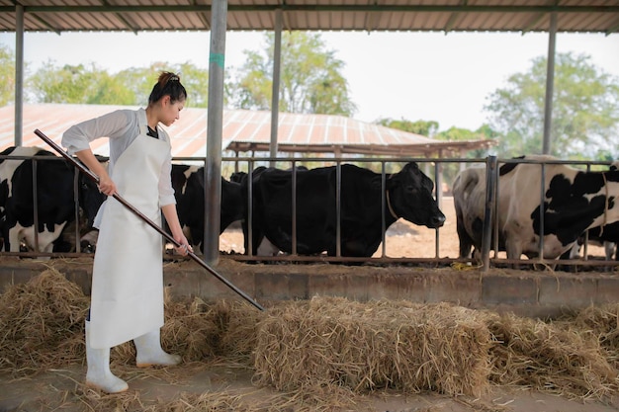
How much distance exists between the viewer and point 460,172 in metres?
8.44

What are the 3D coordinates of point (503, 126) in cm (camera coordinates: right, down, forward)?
(1738, -708, 4719)

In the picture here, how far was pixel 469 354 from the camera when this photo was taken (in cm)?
341

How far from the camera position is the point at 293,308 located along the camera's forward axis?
3.72 m

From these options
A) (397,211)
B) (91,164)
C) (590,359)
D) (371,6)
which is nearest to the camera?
(91,164)

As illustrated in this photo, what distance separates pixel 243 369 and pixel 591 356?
248 centimetres

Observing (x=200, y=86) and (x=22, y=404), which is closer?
(x=22, y=404)

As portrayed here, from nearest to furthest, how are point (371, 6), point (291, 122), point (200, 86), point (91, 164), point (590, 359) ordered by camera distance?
point (91, 164) < point (590, 359) < point (371, 6) < point (291, 122) < point (200, 86)

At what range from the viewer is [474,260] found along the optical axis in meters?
5.10

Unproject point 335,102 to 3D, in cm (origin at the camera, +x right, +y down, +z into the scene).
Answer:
(210, -833, 4231)

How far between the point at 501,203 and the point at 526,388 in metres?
3.36

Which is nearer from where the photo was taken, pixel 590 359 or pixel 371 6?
pixel 590 359

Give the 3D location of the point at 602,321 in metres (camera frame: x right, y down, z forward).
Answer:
(2.42, 0.96, 4.36)

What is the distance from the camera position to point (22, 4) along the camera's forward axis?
27.3 feet

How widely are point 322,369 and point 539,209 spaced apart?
12.3 feet

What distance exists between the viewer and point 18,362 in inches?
149

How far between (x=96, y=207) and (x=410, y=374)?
4.10 metres

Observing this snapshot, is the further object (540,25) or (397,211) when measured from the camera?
(540,25)

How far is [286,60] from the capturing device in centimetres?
4331

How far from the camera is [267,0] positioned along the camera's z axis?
7.98 metres

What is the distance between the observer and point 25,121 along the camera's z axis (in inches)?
663

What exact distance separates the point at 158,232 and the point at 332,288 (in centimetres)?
180

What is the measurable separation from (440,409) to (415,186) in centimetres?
301
